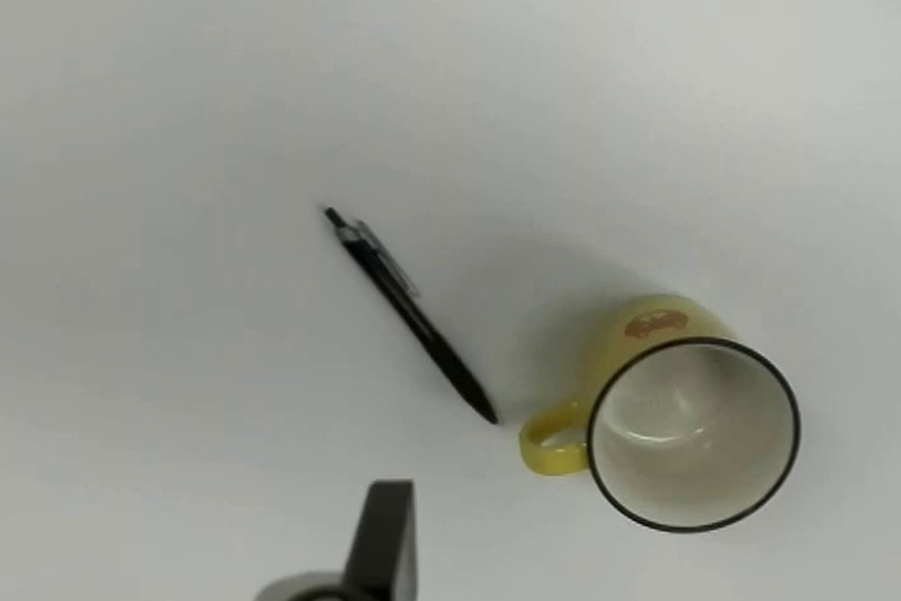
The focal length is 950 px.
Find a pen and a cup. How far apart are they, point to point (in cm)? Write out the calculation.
Pen: at (415, 318), depth: about 48.7 cm
Cup: at (621, 347), depth: about 43.7 cm
Offset in the image plane: about 10.1 cm
Depth offset = 48.7 - 43.7 = 5.0 cm
Distance = sqrt(offset in the image plane^2 + depth offset^2) = sqrt(10.1^2 + 5.0^2) = 11.3 cm
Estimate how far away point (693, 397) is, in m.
0.504
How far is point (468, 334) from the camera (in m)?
0.497
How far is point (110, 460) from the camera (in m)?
0.522
